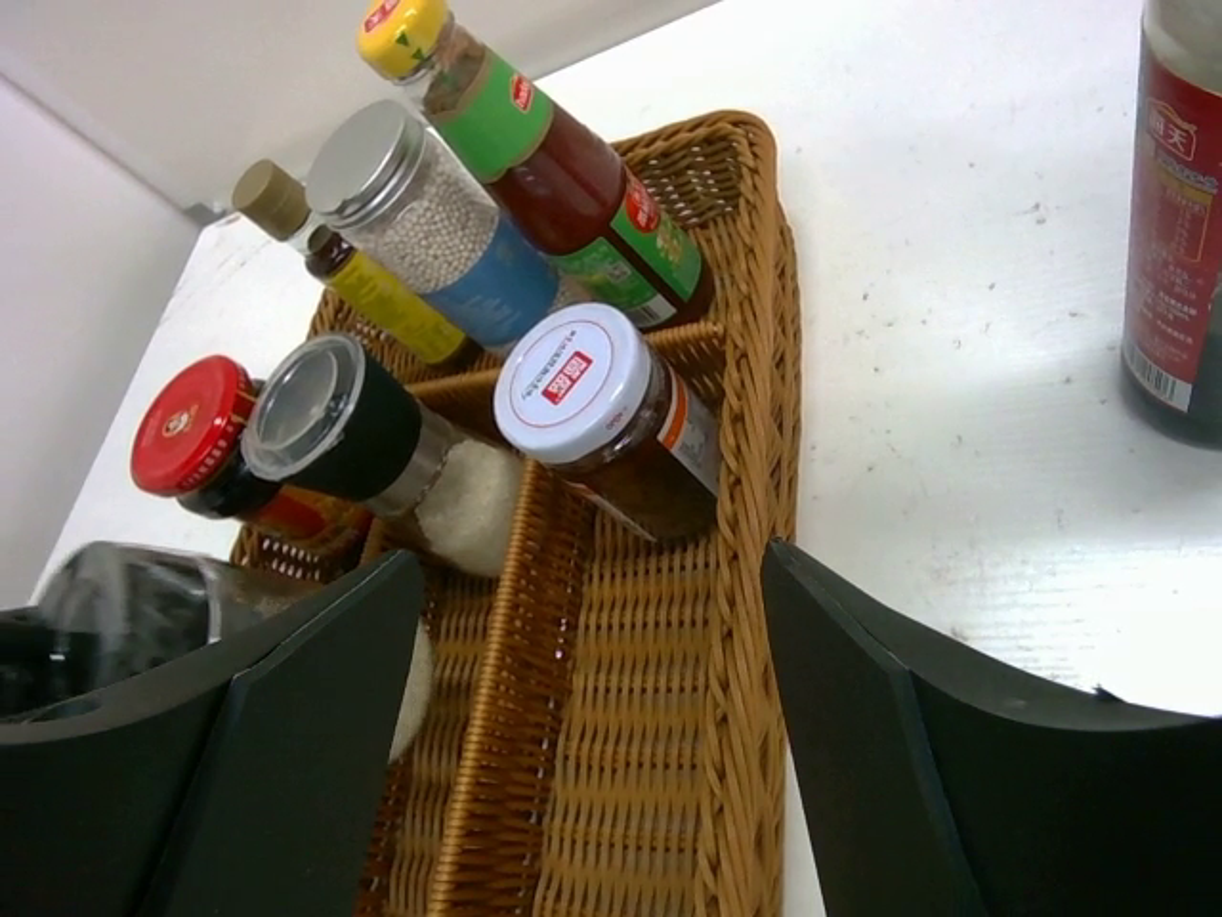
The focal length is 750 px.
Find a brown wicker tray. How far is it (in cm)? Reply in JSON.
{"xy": [592, 768], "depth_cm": 30.2}
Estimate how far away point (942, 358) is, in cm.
31.2
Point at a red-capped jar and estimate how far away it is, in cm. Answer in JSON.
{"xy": [184, 449], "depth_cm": 30.4}
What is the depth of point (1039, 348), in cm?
29.3
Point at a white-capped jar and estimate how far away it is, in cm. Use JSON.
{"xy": [592, 402], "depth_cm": 25.6}
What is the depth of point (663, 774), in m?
0.288
